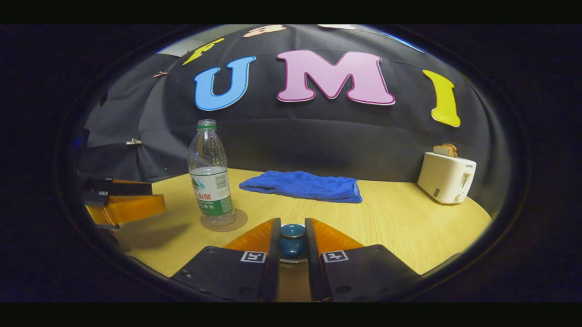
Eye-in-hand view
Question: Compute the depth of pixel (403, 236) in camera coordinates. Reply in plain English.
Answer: The z-distance from the camera to pixel (403, 236) is 17.2 cm.

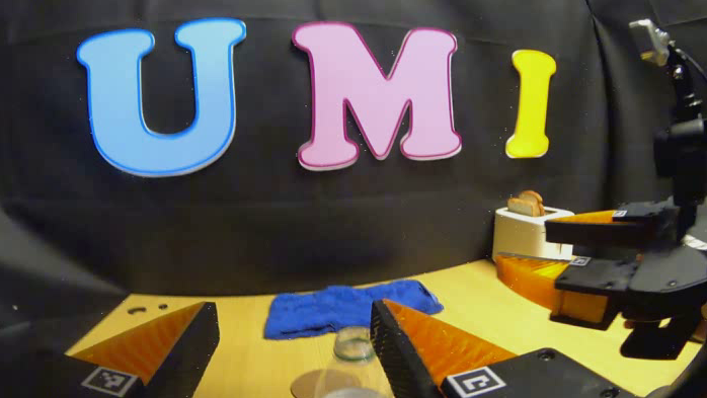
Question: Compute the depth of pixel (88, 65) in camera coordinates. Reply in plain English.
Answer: The z-distance from the camera to pixel (88, 65) is 39.2 cm.

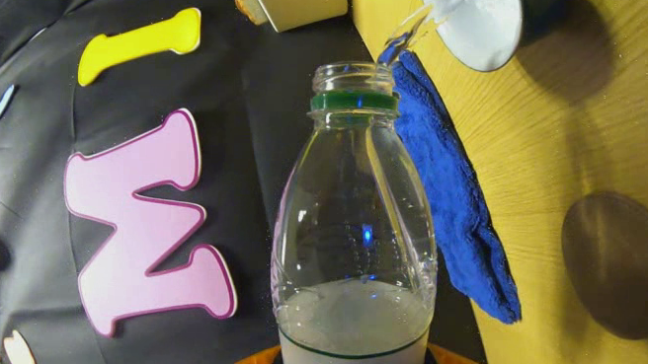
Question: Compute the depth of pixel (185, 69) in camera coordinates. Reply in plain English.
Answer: The z-distance from the camera to pixel (185, 69) is 47.3 cm.

